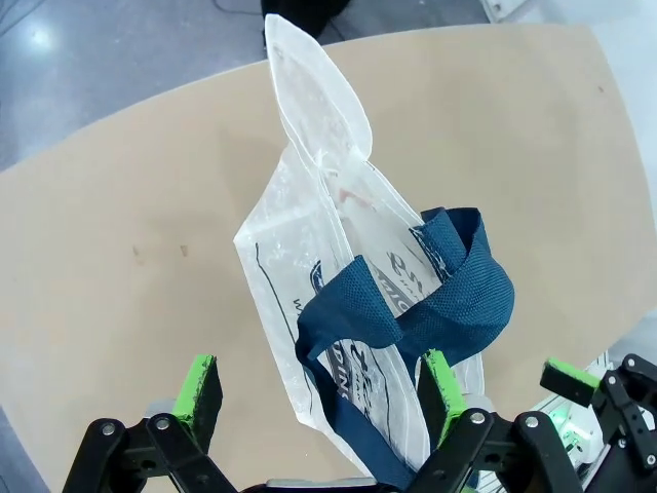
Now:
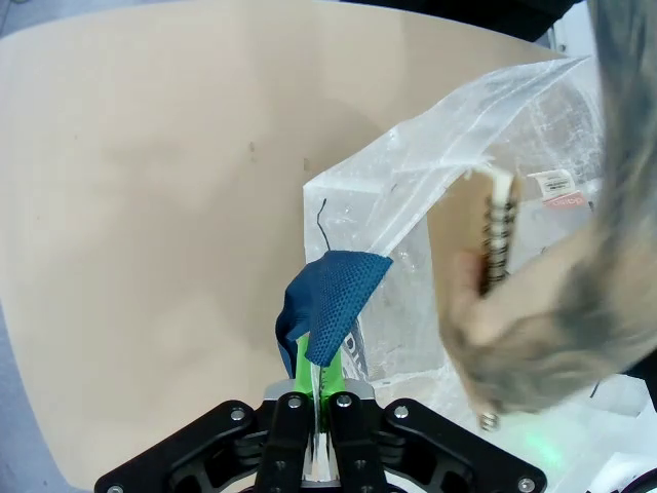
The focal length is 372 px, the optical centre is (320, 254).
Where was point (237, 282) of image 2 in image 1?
[159, 365]
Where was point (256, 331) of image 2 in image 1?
hidden
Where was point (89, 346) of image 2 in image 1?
[70, 441]
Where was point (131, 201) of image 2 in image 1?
[60, 320]
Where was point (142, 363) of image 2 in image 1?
hidden
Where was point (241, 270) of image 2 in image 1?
[158, 354]
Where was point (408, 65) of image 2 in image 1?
[254, 108]
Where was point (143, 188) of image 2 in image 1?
[64, 307]
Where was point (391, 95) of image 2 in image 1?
[245, 146]
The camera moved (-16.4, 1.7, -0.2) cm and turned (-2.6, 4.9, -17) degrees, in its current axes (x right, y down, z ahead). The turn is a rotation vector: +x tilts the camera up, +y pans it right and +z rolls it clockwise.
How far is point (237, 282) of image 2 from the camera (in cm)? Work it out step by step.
Match in image 1: (159, 365)
Lens distortion: too large to triangulate
Depth by eye ~ 38.7 cm
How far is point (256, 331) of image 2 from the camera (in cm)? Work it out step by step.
Match in image 1: hidden, so can't triangulate
Depth by eye ~ 39.5 cm
